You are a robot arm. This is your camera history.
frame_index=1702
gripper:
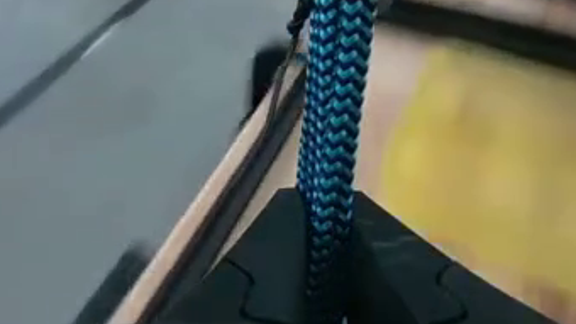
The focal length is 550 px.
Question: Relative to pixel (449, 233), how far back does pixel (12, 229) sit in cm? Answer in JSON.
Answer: {"estimate_cm": 105.3}

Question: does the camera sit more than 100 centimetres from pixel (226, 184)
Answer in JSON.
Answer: {"estimate": false}

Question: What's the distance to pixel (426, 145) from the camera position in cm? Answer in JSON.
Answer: {"estimate_cm": 53.2}

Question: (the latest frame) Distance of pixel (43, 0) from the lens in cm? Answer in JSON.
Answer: {"estimate_cm": 234.2}

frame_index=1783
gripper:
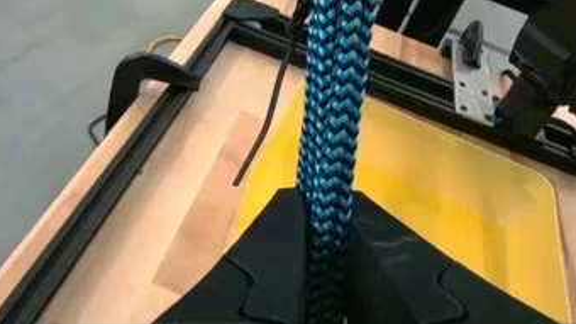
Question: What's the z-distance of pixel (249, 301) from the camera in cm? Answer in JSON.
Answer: {"estimate_cm": 6.5}

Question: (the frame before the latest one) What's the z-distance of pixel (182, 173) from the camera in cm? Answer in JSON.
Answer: {"estimate_cm": 166.2}

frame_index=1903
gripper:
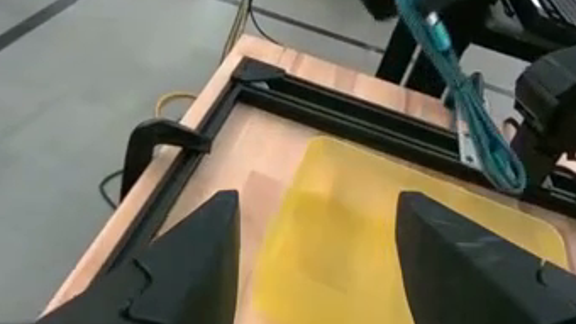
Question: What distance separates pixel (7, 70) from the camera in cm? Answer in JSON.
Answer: {"estimate_cm": 204.6}

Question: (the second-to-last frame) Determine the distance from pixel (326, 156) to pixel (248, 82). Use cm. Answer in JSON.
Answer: {"estimate_cm": 53.6}

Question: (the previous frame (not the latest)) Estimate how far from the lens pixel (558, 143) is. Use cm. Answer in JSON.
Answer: {"estimate_cm": 66.8}

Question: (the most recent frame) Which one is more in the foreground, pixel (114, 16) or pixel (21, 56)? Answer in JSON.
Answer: {"estimate": "pixel (21, 56)"}

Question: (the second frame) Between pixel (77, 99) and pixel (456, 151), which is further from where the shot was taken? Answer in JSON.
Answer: {"estimate": "pixel (77, 99)"}

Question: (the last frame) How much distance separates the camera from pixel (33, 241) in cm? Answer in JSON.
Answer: {"estimate_cm": 150.1}

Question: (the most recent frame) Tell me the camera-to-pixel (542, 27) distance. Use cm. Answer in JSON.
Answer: {"estimate_cm": 98.4}

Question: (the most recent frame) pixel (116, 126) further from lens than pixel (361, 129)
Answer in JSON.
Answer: {"estimate": true}

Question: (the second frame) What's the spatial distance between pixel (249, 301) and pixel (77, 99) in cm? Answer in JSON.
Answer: {"estimate_cm": 183.8}

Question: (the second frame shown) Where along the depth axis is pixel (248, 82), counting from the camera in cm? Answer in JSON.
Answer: {"estimate_cm": 61.9}

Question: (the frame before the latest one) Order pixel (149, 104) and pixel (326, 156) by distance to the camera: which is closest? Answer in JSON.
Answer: {"estimate": "pixel (326, 156)"}

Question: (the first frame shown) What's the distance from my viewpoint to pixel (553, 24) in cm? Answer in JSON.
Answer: {"estimate_cm": 65.6}

